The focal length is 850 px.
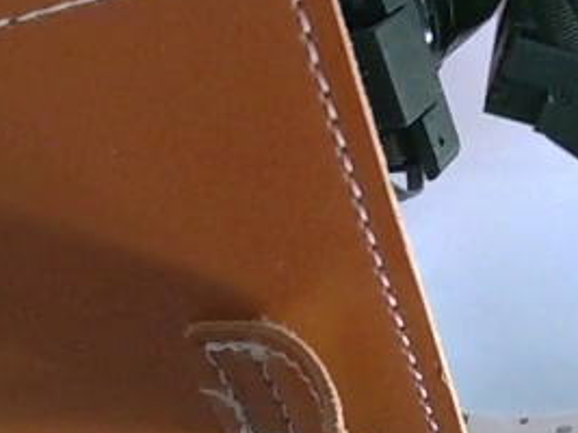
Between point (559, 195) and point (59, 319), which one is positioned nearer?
point (59, 319)

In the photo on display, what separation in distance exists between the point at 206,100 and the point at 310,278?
22 millimetres

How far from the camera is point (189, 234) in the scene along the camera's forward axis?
3.57 inches

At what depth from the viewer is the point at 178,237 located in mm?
91

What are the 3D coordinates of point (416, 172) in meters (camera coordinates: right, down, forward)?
(0.034, -0.012, 0.221)

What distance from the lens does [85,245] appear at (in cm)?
9.1

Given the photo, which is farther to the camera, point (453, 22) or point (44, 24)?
point (453, 22)

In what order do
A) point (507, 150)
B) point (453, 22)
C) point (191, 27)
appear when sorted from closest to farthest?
point (191, 27), point (453, 22), point (507, 150)

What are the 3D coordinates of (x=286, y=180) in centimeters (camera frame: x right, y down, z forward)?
(0.0, -0.4, 8.7)

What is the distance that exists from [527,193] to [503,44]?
0.494m

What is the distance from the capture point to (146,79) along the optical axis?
0.084 meters

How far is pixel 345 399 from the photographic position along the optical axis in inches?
3.89

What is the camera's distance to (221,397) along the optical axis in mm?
101

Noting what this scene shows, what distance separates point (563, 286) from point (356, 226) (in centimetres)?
72.8

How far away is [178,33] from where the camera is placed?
0.081 meters

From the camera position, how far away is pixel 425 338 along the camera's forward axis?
0.306 feet

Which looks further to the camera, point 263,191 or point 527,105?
point 527,105

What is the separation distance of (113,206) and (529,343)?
2.545 ft

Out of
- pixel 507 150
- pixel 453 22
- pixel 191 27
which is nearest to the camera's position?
pixel 191 27

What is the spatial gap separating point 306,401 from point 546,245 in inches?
27.39

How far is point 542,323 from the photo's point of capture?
79.7 centimetres

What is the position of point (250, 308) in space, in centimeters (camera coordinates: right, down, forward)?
(-0.4, 1.0, 9.4)

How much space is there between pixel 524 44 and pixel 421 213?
529 millimetres
